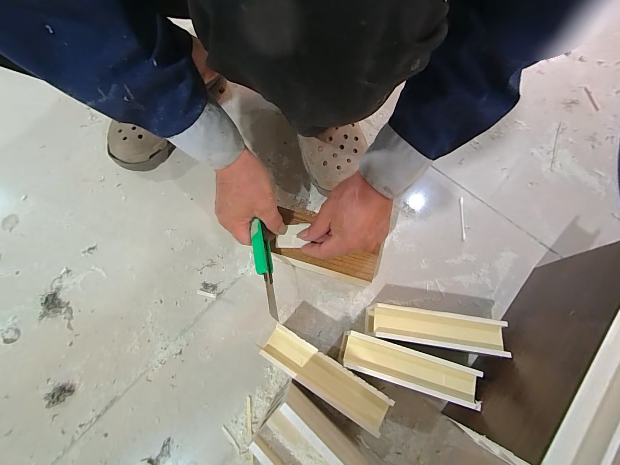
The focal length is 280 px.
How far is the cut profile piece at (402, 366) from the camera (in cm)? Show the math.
Edge pixels: (341, 346), (475, 390)
Real span ≈ 17.5 cm
Span in pixels = √((475 - 341)² + (390 - 346)²) = 141 px
Distance from the camera = focal length · real span / span in pixels = 280 · 17.5 / 141 = 34.8 cm
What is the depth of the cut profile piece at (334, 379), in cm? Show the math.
Edge pixels: (269, 338), (384, 419)
Real span ≈ 16.3 cm
Span in pixels = √((384 - 269)² + (419 - 338)²) = 141 px
Distance from the camera = focal length · real span / span in pixels = 280 · 16.3 / 141 = 32.4 cm
